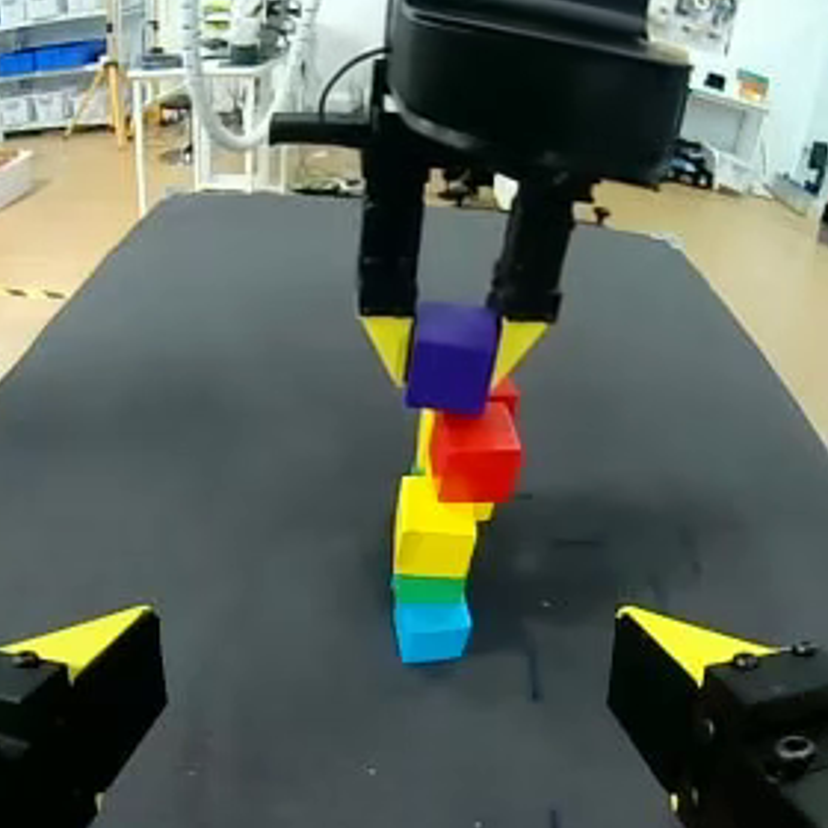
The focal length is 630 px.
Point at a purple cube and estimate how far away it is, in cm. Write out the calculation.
Position in the image: (450, 353)
Endpoints: (443, 413), (460, 305)
Size in the image = √((460 − 443)² + (413 − 305)²) = 109 px
Actual size ≈ 4.2 cm
Distance from the camera = focal length × actual size ÷ size in the image = 630 × 4.2 ÷ 109 = 24.3 cm
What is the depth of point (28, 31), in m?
3.310
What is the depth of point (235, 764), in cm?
23.1
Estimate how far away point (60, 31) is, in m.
3.358
